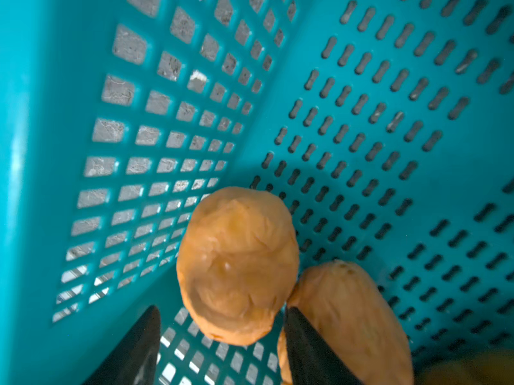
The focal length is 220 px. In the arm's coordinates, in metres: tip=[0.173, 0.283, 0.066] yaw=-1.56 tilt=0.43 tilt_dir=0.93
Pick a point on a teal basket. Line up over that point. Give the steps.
Teal basket: pixel (368, 108)
Spot straight below the gripper: (226, 315)
Offset right in the image: about 0.055 m
Offset up in the image: about 0.085 m
Image right, in the arm's axes = (cos(yaw), sin(yaw)) = (cos(-1.56), sin(-1.56)) = (0.011, -1.000)
Image up, in the arm's axes = (-sin(yaw), cos(yaw)) = (1.000, 0.011)
Move = offset right * image right + offset up * image up = 0.055 * (0.011, -1.000) + 0.085 * (1.000, 0.011) = (0.086, -0.054) m
New position = tip + move = (0.173, 0.283) + (0.086, -0.054) = (0.259, 0.229) m
Length of the move = sqrt(0.086^2 + (-0.054)^2) = 0.102 m
Lined up already (within 0.02 m)? 0.102 >= 0.02, so no
